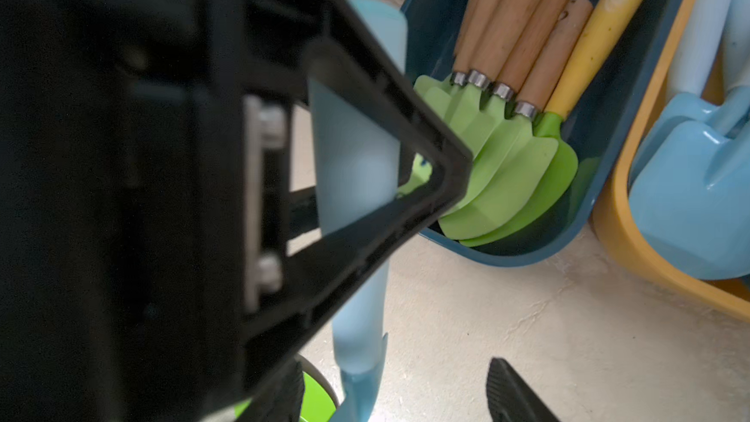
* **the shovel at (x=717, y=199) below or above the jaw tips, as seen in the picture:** above
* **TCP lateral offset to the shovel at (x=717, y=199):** 19.0 cm right
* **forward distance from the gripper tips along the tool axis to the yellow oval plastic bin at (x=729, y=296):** 4.7 cm
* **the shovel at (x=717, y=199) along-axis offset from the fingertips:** 9.6 cm
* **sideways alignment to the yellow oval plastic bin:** 16.0 cm right
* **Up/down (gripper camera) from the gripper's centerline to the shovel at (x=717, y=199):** up
